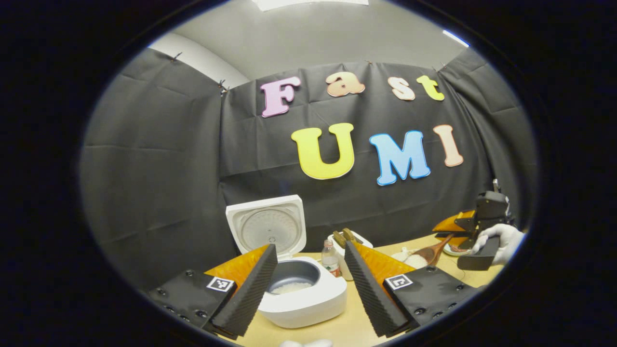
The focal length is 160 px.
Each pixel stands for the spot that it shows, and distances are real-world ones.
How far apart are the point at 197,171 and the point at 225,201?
295 millimetres

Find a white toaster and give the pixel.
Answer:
[348,269]

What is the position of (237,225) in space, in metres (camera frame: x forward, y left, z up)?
(0.419, 0.219, -0.177)

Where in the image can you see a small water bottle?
(330, 258)

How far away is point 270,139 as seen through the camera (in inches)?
35.56

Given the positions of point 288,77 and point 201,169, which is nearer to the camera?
point 201,169

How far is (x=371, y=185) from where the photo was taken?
2.630 ft

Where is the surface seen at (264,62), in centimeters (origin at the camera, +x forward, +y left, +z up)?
(178.0, 71.8, 209.8)

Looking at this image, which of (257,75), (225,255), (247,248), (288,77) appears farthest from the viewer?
(257,75)

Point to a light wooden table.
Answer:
[347, 325]

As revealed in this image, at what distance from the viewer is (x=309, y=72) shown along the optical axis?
0.887 metres

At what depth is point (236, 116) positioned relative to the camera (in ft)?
3.107

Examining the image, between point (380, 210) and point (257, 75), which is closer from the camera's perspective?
point (380, 210)

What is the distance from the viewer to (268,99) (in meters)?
0.931

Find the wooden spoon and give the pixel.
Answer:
(428, 251)

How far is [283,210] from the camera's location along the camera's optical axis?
1.610ft

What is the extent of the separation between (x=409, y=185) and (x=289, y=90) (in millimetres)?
1039

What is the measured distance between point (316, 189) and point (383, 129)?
567 mm

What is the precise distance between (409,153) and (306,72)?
949mm

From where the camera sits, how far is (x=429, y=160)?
740mm

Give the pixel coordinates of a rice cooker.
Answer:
(306, 294)

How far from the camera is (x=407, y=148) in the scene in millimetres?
765
